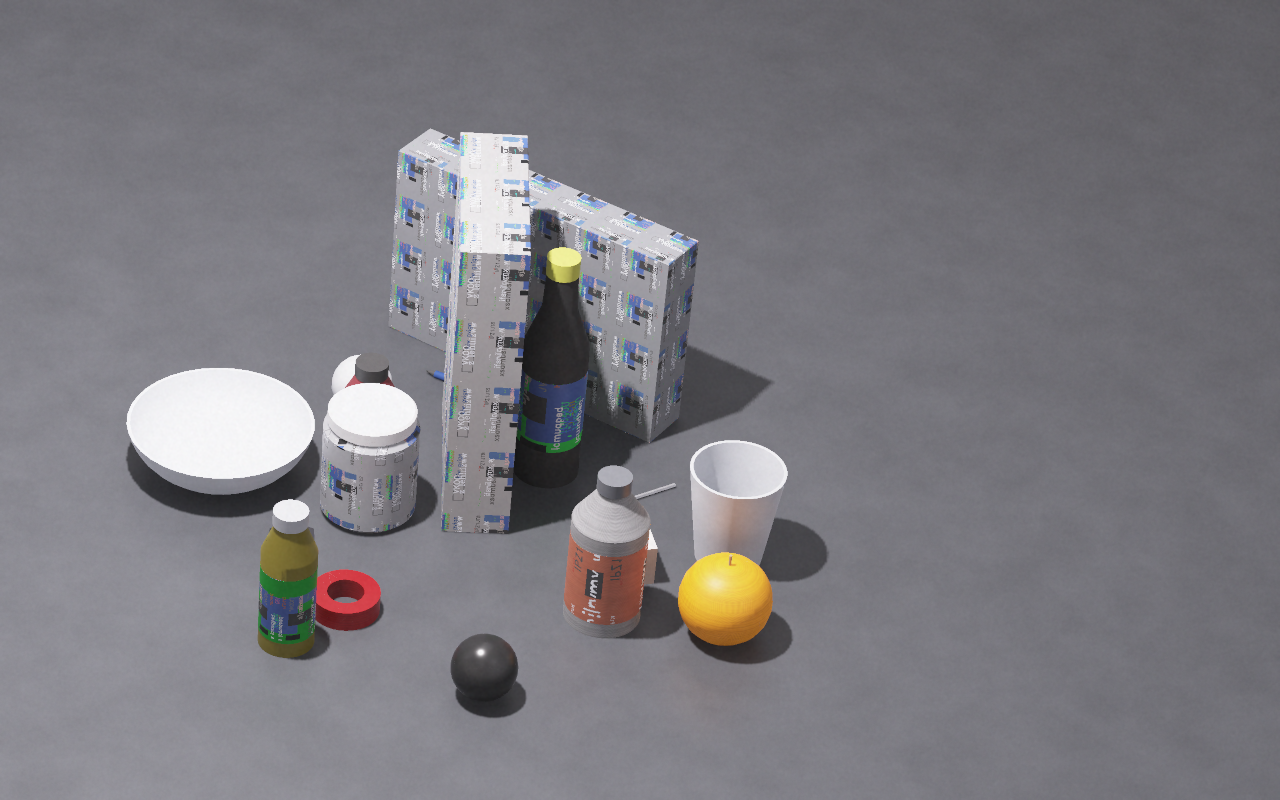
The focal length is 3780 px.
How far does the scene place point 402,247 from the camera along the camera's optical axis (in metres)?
3.537

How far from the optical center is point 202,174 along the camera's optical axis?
3785mm

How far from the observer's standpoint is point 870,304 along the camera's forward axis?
3698 millimetres

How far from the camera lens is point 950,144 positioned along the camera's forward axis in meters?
3.954

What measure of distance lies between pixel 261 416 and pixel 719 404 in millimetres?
431

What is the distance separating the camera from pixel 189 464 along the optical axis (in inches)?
133.41

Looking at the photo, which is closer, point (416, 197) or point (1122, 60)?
point (416, 197)

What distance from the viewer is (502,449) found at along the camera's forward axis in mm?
3296

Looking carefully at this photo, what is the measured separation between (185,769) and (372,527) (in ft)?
1.140

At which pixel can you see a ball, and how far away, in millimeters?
(484,667), 3128 millimeters

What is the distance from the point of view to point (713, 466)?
333.6 cm

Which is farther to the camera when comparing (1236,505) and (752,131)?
(752,131)

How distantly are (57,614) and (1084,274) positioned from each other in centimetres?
113.7

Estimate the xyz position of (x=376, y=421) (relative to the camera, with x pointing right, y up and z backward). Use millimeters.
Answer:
(-229, -19, -3286)

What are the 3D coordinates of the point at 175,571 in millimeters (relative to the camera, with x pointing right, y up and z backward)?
(-402, -148, -3270)

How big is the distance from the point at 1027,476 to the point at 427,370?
0.567 m

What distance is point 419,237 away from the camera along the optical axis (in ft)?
11.544

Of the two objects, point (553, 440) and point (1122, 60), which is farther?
point (1122, 60)
